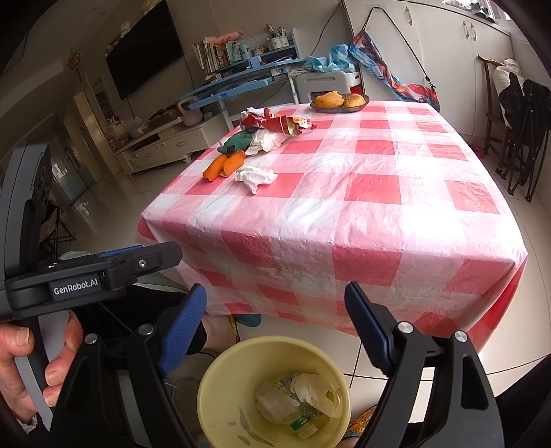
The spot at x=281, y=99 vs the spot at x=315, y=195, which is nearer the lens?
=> the spot at x=315, y=195
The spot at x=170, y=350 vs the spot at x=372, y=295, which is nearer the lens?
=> the spot at x=170, y=350
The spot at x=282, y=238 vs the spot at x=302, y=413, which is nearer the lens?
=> the spot at x=282, y=238
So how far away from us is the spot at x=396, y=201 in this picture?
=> 0.172 m
